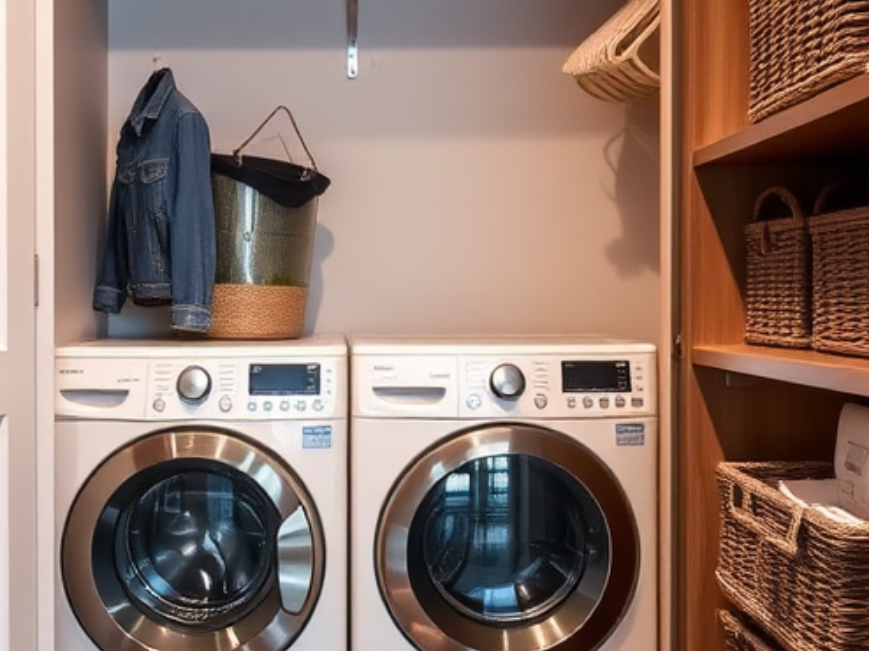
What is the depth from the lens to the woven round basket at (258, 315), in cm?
326.2
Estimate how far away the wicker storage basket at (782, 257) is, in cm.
204.3
